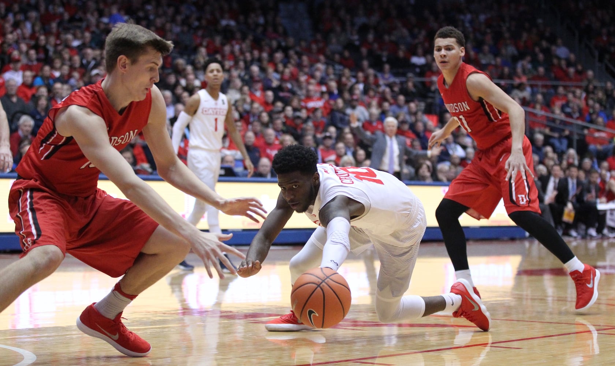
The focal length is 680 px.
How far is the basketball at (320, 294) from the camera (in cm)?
324.0
